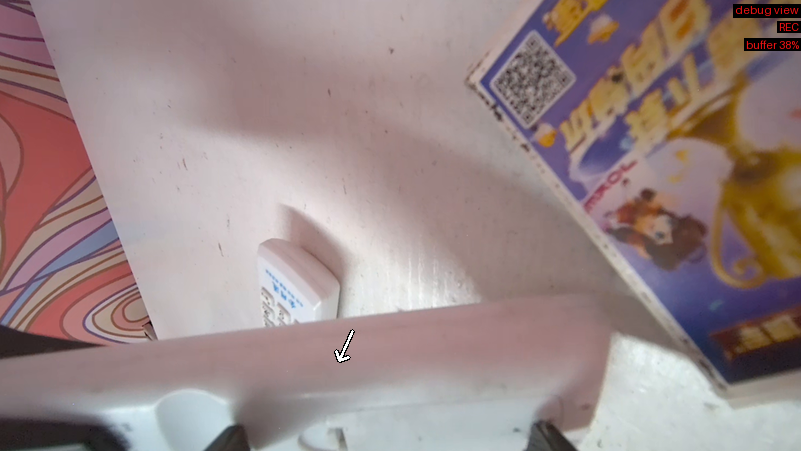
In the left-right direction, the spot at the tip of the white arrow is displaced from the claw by 0.4 inches to the left.
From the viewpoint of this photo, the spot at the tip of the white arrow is 3.6 inches away.
